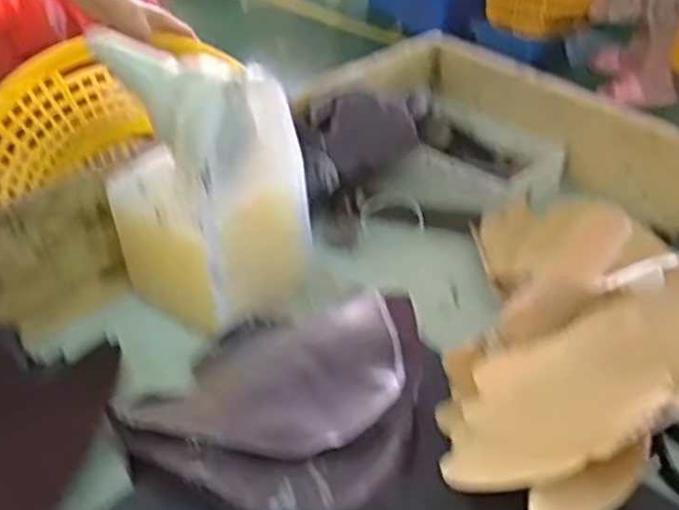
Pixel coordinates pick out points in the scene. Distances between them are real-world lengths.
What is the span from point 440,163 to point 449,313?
17.2 cm

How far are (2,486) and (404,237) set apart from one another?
0.389 metres

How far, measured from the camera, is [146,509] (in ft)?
1.483

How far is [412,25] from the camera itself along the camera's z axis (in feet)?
9.151

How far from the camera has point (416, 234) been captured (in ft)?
2.276

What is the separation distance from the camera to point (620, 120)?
0.675 metres

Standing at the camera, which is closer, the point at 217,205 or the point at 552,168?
the point at 217,205

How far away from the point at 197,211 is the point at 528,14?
2200 mm

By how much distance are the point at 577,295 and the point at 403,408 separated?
0.141 meters

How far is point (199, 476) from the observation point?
0.429 meters

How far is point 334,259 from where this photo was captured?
2.165 feet

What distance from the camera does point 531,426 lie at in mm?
441

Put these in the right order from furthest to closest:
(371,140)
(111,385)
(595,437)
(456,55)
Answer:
(456,55), (371,140), (111,385), (595,437)

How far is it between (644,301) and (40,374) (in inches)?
17.16

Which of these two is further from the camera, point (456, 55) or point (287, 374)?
point (456, 55)

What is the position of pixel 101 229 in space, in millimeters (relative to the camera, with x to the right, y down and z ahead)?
(-197, -21, 614)

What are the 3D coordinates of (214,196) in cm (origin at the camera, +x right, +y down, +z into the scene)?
(-8.5, -4.0, 50.6)

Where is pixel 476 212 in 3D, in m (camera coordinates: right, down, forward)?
(0.123, -0.038, 0.672)

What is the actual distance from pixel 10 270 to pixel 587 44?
7.799 feet

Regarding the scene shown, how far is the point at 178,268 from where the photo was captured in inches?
22.00

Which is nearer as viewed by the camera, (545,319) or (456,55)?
(545,319)

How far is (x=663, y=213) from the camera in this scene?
0.689 meters

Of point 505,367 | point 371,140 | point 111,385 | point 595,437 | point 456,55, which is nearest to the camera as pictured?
point 595,437
